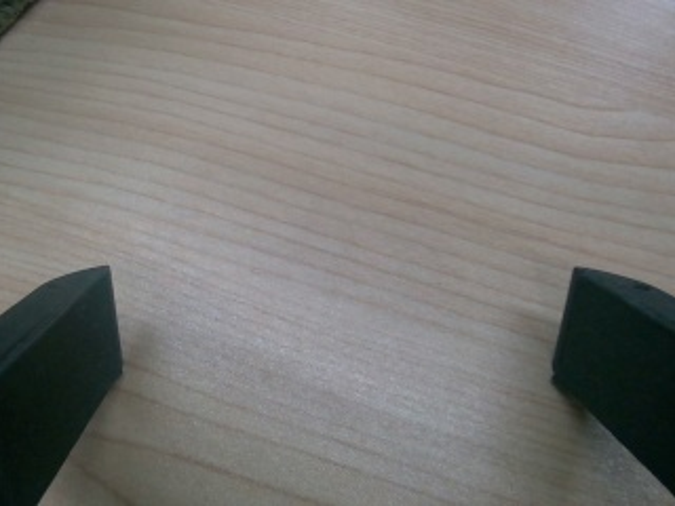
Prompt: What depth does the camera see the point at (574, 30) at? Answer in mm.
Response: 152 mm

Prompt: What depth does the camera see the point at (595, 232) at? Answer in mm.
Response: 119 mm

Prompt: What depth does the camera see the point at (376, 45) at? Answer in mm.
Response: 143 mm

